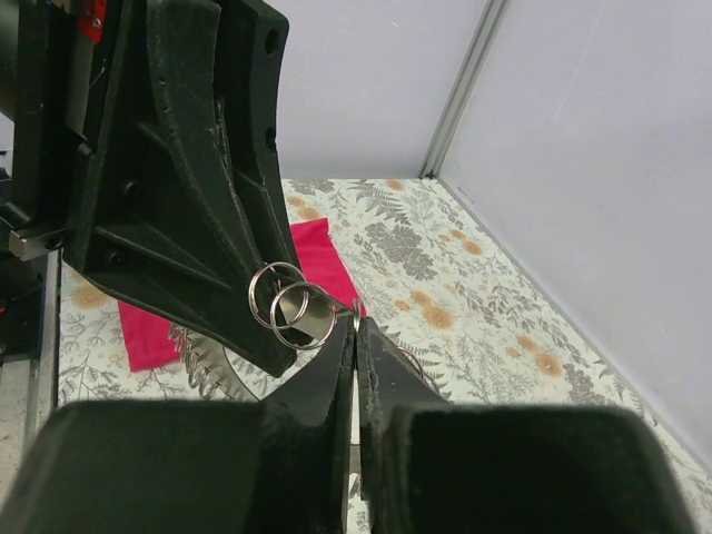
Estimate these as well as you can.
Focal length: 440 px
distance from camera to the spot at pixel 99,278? 15.2 cm
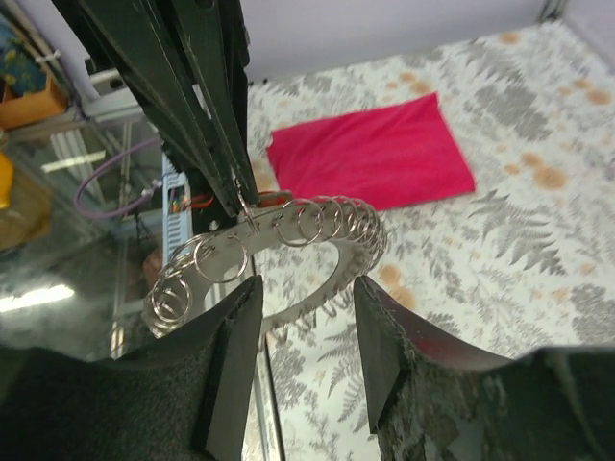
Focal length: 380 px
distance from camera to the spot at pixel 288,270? 53.4 cm
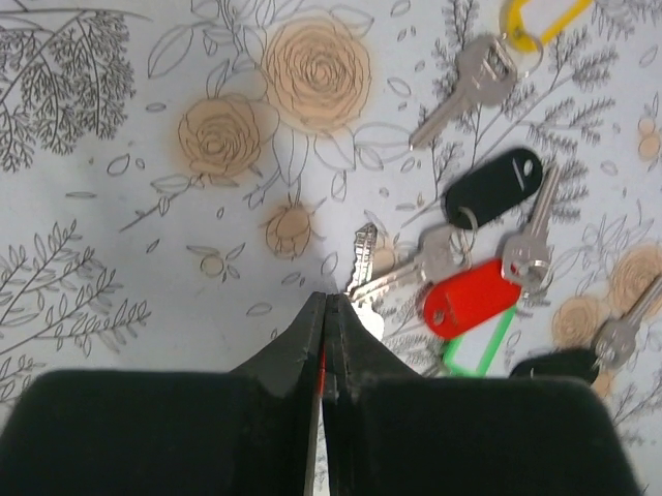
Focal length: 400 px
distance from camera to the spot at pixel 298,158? 14.4 cm
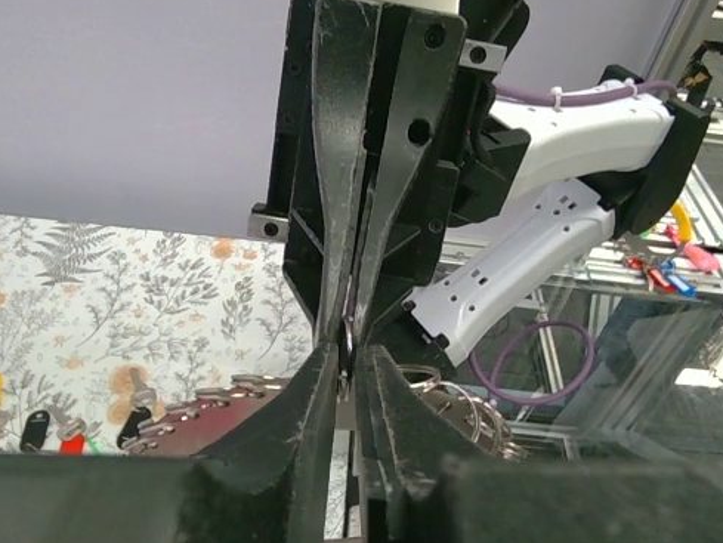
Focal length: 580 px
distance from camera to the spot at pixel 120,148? 76.4 cm
